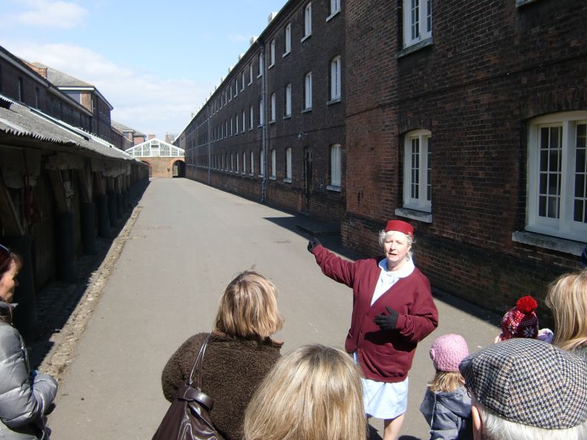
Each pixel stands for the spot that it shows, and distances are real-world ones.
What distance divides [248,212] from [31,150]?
58.2ft

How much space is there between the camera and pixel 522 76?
24.5ft

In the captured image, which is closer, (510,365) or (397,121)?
(510,365)

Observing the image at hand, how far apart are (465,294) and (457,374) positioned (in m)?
5.88

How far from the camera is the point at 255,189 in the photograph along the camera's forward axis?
108 feet

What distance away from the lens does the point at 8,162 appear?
246 inches

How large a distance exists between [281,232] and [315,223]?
230cm

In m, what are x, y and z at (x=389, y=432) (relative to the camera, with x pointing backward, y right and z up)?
(-3.88, 0.67, -1.49)

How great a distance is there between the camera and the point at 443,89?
30.4 feet

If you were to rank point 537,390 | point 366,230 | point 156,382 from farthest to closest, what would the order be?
point 366,230, point 156,382, point 537,390

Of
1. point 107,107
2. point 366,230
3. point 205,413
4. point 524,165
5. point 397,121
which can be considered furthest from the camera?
point 107,107

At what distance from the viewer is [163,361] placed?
6.32 meters

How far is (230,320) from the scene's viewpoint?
2572 millimetres

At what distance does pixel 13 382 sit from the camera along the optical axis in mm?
2515

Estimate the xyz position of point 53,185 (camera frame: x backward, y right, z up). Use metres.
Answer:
(-9.83, -4.29, 0.62)

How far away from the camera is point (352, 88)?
43.9 feet

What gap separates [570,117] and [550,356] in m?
6.06

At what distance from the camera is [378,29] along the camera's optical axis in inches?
467

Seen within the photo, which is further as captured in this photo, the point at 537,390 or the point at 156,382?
the point at 156,382

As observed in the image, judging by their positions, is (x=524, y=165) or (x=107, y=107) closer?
(x=524, y=165)

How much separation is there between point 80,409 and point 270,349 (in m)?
3.29

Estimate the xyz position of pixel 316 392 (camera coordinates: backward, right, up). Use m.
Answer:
(-1.77, 0.07, -0.55)

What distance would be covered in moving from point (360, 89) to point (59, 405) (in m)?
9.84
